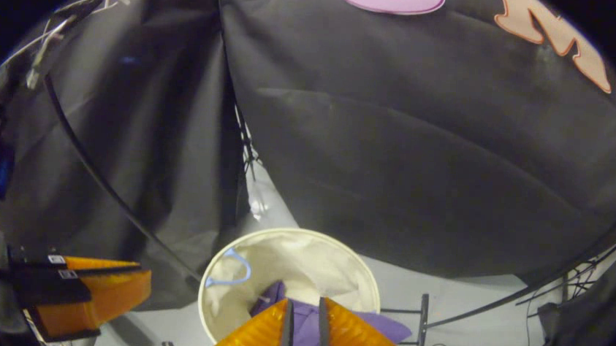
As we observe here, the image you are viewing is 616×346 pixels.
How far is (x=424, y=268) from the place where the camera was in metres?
0.658

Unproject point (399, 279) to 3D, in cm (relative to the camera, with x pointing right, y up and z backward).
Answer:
(31.9, -40.5, -67.4)

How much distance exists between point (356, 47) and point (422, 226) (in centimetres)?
54.6

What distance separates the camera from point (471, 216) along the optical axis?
1.581 ft

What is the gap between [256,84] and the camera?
22.31 inches

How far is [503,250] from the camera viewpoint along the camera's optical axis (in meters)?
0.468

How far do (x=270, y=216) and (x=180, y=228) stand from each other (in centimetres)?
34.0

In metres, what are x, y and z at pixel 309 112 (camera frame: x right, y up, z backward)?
(0.004, 0.175, -0.567)

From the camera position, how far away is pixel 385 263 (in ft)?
2.418

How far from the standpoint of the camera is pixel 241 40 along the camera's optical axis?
0.505 metres

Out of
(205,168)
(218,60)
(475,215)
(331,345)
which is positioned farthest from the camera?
(205,168)

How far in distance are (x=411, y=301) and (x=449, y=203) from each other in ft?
1.336

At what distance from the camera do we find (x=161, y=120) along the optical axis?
21.68 inches

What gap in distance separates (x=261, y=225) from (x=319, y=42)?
2.308 feet

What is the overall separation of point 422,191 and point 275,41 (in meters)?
0.553

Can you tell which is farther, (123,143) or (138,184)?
(138,184)

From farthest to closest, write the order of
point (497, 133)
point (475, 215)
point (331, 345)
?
point (475, 215)
point (497, 133)
point (331, 345)

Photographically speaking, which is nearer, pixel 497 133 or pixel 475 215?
pixel 497 133

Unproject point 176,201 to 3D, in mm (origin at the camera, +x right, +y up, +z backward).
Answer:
(-434, -90, -676)

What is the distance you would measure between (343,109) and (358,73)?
10.6 centimetres

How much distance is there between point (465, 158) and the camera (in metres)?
0.429

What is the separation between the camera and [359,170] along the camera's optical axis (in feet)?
1.930

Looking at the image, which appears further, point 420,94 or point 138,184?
point 138,184
